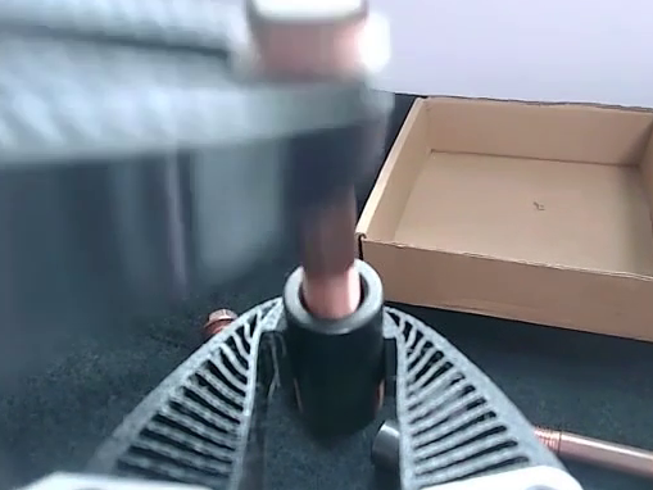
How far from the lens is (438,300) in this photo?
0.288 m

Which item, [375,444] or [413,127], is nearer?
[375,444]

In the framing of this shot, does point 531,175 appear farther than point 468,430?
Yes

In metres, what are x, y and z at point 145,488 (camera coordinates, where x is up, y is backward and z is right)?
(-0.031, -0.078, -0.023)

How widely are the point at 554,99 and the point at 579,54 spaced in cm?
3.7

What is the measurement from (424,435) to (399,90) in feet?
1.371

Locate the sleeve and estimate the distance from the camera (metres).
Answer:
(331, 366), 0.115 metres

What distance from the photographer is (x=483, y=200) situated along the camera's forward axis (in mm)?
355

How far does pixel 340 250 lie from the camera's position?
0.099 m

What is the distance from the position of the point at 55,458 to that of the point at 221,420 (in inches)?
7.93

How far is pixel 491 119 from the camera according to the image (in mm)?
380

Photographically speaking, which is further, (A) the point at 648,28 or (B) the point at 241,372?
(A) the point at 648,28

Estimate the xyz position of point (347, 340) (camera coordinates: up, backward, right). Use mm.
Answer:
(-18, -110, 4)

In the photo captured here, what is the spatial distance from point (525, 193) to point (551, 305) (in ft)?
0.359

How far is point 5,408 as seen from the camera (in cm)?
28.0

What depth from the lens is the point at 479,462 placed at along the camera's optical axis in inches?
3.40

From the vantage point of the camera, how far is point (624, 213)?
33.0cm

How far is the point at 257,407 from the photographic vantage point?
0.102 metres
